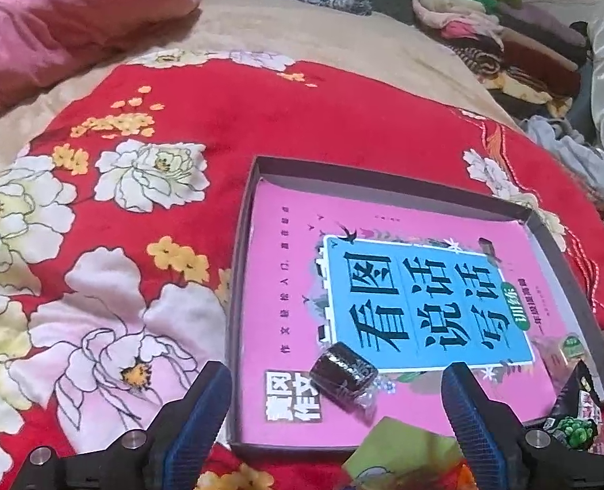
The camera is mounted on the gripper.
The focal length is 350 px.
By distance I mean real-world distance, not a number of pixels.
Kindly provide the distance between point (357, 126) and point (500, 447). Answer in a sentence. The distance from point (357, 126) to point (500, 447) is 0.421 m.
Kindly provide the distance between point (208, 7) and point (474, 335). Answer in a sentence. The distance from point (208, 7) to point (474, 335) is 1.211 m.
Kindly provide the distance between point (558, 46) and point (541, 116). Answer in a sentence. The distance from point (558, 46) to point (541, 116) is 0.435 m.
What's the distance to point (541, 116) from the camera position? Answer in a sentence. Measured from the camera, point (541, 116) is 1.364 m away.
Need the closer of point (357, 126) and point (500, 447) to the camera. Answer in a sentence. Of point (357, 126) and point (500, 447), the shallower in depth is point (500, 447).
Verify: point (474, 335) has smaller depth from the camera than point (558, 46). True or false? True.
How far away does point (186, 264) sit from the point where this was shot? Answer in a sentence. The depth of point (186, 264) is 0.215 m.
Give me the range from the camera to point (208, 7). Answer in a sentence. The camera's distance to point (208, 7) comes out to 0.960 m.
